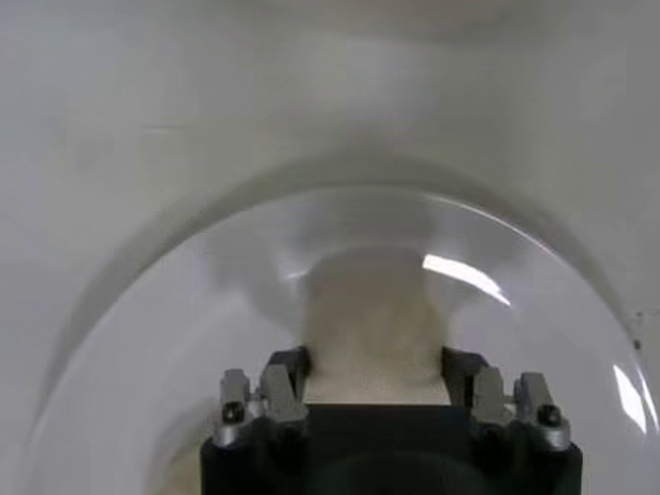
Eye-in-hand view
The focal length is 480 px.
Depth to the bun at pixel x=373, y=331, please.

24.9 cm.

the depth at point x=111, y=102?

25.6 cm.

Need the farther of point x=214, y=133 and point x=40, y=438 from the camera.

Point x=214, y=133.

